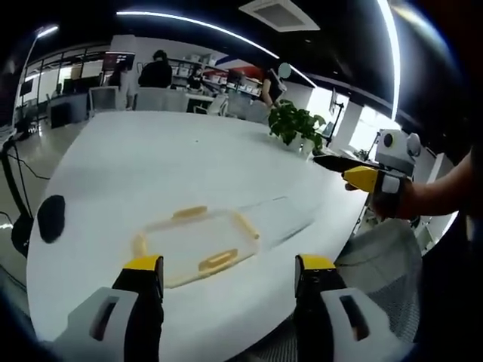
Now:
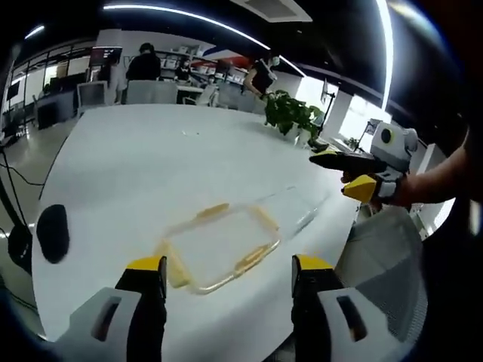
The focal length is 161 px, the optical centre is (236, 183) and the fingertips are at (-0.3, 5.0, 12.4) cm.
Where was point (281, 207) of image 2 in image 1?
[264, 217]
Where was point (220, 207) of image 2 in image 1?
[198, 209]
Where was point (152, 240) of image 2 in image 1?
[132, 234]
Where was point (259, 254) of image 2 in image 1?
[227, 258]
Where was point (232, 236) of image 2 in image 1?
[206, 239]
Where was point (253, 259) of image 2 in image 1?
[219, 262]
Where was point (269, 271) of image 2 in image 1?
[243, 277]
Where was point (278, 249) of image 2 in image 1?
[255, 256]
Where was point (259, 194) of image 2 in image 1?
[246, 202]
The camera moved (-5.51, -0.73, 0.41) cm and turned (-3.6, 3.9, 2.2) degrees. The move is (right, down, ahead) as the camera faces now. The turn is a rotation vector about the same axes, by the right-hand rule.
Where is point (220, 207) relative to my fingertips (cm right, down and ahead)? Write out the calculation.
In image 1: (198, 209)
Lens distortion: small
Corrected for the turn = (198, 209) rotated by (3.6, -3.9, -2.2) degrees = (187, 201)
Shift in x = 187 − 220 = -33 px
Pixels from centre = 187 − 236 = -49 px
Depth = (focal length × move right − pixels from centre × move ahead) ÷ shift = (161 × (-5.51) − (-49) × 0.41) ÷ (-33) = (-887.11 − (-20.09)) ÷ (-33) = -867.02 ÷ (-33) = 26.3 cm
Right of the camera = (x − centre x) × depth ÷ focal length = (220 − 236) × 26.3 ÷ 161 = -2.6 cm
Down from the camera = (y − centre y) × depth ÷ focal length = (207 − 183) × 26.3 ÷ 161 = 3.9 cm
Offset = (right, down, depth) − fingertips = (-2.6, 3.9, 26.3) − (-0.3, 5.0, 12.4) = (-2.3, -1.1, 13.9) cm
Is that point where the fingertips would close? no
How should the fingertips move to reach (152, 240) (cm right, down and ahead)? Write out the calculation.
In image 1: (132, 234)
Lens distortion: too large to triangulate
Depth ≈ 19.8 cm
Right of the camera ≈ -12.1 cm
Down from the camera ≈ 8.3 cm
Offset = (right, down, depth) − fingertips = (-12.1, 8.3, 19.8) − (-0.3, 5.0, 12.4) = (-11.8, 3.3, 7.4) cm
Is that point where the fingertips would close? no
